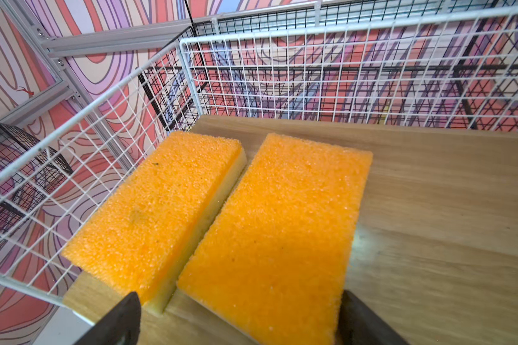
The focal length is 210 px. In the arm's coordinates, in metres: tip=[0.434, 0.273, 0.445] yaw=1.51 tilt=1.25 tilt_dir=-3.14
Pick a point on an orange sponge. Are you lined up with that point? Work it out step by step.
Orange sponge: at (276, 242)
Where the gripper would land if it went straight down: (239, 303)
Gap right in the picture ~ 0.020 m
Gap up in the picture ~ 0.023 m
Picture right, in the arm's axes = (cos(yaw), sin(yaw)) = (cos(1.51), sin(1.51)) = (0.061, 0.998)
Picture up, in the arm's axes = (-sin(yaw), cos(yaw)) = (-0.998, 0.061)
Move = gap right * picture right + gap up * picture up = 0.020 * (0.061, 0.998) + 0.023 * (-0.998, 0.061) = (-0.022, 0.021) m
New position = tip + move = (0.434, 0.273) + (-0.022, 0.021) = (0.412, 0.294) m
Distance to move = sqrt((-0.022)**2 + 0.021**2) = 0.030 m
Lined up (within 0.02 m)? 0.030 >= 0.02, so no
